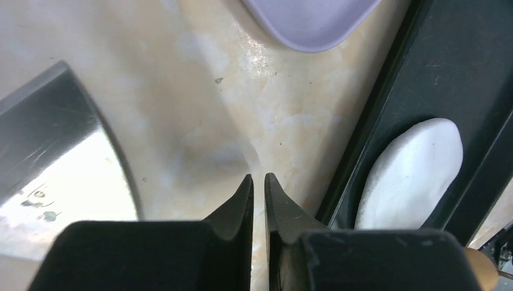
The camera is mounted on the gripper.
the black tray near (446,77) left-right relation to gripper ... right
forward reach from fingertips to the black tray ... 94 mm
